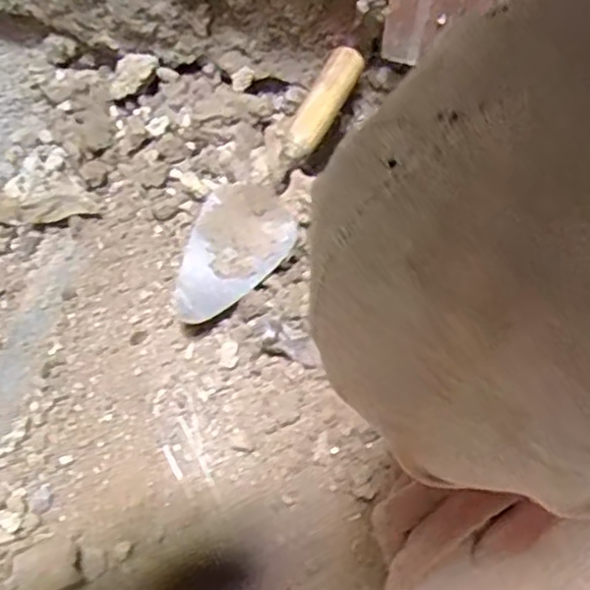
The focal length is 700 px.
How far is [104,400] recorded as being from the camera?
0.62 m

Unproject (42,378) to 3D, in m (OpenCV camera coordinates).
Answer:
(-0.229, 0.076, 0.638)

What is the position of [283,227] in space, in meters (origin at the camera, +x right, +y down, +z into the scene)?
(-0.011, -0.063, 0.658)

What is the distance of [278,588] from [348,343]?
436 millimetres

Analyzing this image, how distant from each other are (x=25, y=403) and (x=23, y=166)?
1.007 ft

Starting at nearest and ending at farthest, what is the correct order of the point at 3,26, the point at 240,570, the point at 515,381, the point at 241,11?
the point at 515,381, the point at 240,570, the point at 241,11, the point at 3,26

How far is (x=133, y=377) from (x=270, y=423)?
0.14 meters

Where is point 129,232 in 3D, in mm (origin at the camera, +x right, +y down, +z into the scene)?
(-168, -63, 713)

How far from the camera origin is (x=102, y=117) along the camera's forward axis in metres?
0.80

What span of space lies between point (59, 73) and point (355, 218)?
0.79 metres

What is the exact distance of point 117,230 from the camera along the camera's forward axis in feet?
2.36

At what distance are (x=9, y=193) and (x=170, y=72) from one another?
8.64 inches

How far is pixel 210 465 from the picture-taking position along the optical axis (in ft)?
1.86

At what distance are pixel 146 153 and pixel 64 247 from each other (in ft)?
0.42

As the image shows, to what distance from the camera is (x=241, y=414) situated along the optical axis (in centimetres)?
57.0

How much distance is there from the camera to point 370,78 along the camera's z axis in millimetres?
721

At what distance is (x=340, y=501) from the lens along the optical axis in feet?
1.78

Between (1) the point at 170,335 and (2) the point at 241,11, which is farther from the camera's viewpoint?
(2) the point at 241,11

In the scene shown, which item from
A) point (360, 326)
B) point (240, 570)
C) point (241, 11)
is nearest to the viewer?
point (360, 326)

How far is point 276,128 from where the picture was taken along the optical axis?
733mm

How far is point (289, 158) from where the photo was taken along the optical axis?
0.65 meters

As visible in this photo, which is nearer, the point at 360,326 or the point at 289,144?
the point at 360,326

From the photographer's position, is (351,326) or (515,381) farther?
(351,326)
